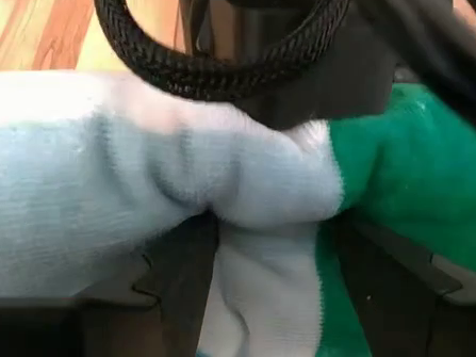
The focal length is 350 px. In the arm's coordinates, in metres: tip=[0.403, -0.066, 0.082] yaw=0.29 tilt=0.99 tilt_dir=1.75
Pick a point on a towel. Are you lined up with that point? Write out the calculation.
Towel: pixel (263, 213)
Where the gripper would land if lowered vertically: (282, 225)
Gap right in the image ≈ -0.010 m
Gap up in the image ≈ -0.004 m
Image right, in the arm's axes = (cos(yaw), sin(yaw)) = (cos(0.29), sin(0.29)) = (0.958, 0.286)
Image up, in the arm's axes = (-sin(yaw), cos(yaw)) = (-0.286, 0.958)
Move = gap right * image right + gap up * image up = -0.010 * (0.958, 0.286) + (-0.004) * (-0.286, 0.958) = (-0.008, -0.007) m
New position = tip + move = (0.403, -0.066) + (-0.008, -0.007) = (0.395, -0.073) m
Length of the move = sqrt((-0.008)^2 + (-0.007)^2) = 0.011 m
Lined up (within 0.02 m)? 0.011 < 0.02, so yes
